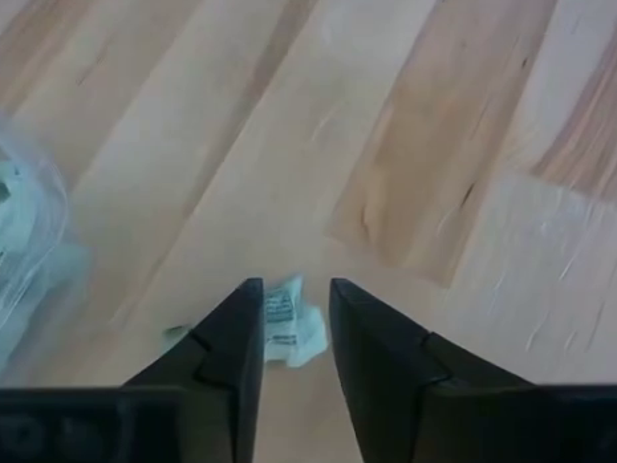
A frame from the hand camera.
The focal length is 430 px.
(1) Taking 2in as the threshold, is the single loose sachet located at [288, 323] beyond it from the camera?
Solution: yes
(2) Depth of the spot at pixel [576, 295] from the viewer?
Solution: around 5.4in
(3) How far apart, point to point, are the spot at pixel [567, 141] and the single loose sachet located at [288, 323]?
Solution: around 4.5in
